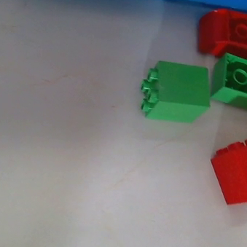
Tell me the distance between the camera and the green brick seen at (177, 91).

roughly 20 cm

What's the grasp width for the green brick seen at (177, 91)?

roughly 5 cm

